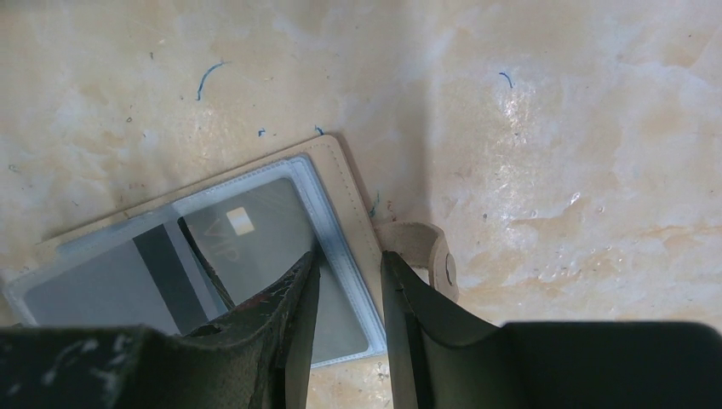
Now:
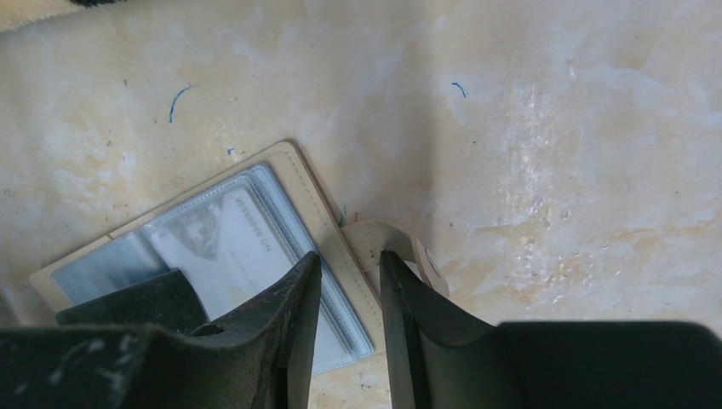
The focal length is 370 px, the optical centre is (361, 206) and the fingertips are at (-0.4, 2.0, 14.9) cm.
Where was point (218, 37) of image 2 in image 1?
[257, 11]
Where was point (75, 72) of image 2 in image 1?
[96, 41]
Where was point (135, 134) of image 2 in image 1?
[159, 110]
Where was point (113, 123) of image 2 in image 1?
[135, 97]
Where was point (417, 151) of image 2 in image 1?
[458, 140]
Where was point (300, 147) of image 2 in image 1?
[339, 135]
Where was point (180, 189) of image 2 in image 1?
[204, 171]
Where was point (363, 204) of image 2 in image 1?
[397, 193]
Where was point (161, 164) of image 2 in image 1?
[185, 143]
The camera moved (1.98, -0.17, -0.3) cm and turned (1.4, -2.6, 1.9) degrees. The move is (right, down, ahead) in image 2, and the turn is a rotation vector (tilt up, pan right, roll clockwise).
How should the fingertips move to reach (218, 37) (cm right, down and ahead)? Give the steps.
In image 1: (257, 11)
Lens distortion: small
With the camera's turn undone = (257, 11) rotated by (-1.4, 2.6, -1.9) degrees = (270, 28)
Disparity in x = 270 - 218 = 52 px
Pixels from centre = 270 - 361 = -91 px
Depth = (focal length * move right - pixels from centre * move ahead) / disparity = (370 * 1.98 - (-91) * (-0.3)) / 52 = (732.6 - 27.3) / 52 = 705.3 / 52 = 13.6 cm
Right of the camera = (x - centre x) * depth / focal length = (218 - 361) * 13.6 / 370 = -5.3 cm
Down from the camera = (y - centre y) * depth / focal length = (37 - 206) * 13.6 / 370 = -6.2 cm
Offset = (right, down, depth) - fingertips = (-5.3, -6.2, 13.6) - (-0.4, 2.0, 14.9) = (-4.9, -8.2, -1.3) cm
Between the fingers? no
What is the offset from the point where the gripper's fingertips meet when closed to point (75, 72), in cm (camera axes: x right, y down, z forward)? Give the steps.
In image 1: (96, 41)
Lens distortion: small
With the camera's turn undone = (96, 41) rotated by (-1.4, 2.6, -1.9) degrees = (118, 65)
Disparity in x = 118 - 75 = 43 px
Pixels from centre = 118 - 361 = -243 px
Depth = (focal length * move right - pixels from centre * move ahead) / disparity = (370 * 1.98 - (-243) * (-0.3)) / 43 = (732.6 - 72.9) / 43 = 659.7 / 43 = 15.3 cm
Right of the camera ≈ -12.0 cm
Down from the camera ≈ -5.7 cm
Offset = (right, down, depth) - fingertips = (-12.0, -5.7, 15.3) - (-0.4, 2.0, 14.9) = (-11.6, -7.7, 0.4) cm
Between the fingers? no
